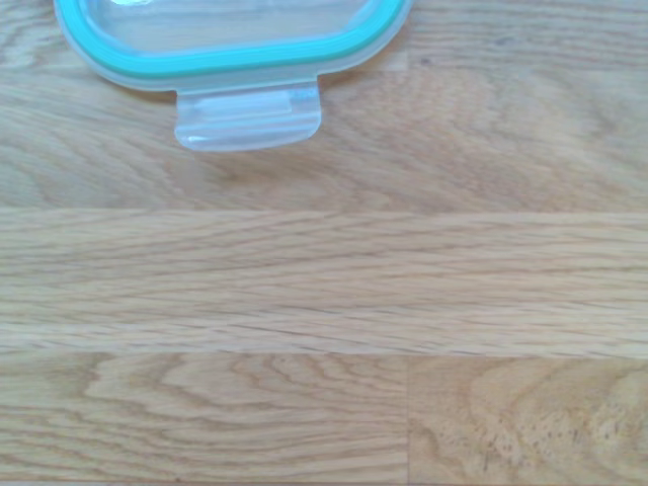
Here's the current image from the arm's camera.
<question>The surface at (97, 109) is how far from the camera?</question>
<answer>~21.9 cm</answer>
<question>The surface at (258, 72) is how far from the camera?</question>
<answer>~21.1 cm</answer>
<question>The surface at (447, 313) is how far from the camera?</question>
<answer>~21.4 cm</answer>
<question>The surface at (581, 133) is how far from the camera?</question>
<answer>~21.7 cm</answer>
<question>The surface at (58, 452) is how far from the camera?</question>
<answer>~21.3 cm</answer>
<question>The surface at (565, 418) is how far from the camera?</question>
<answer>~21.2 cm</answer>
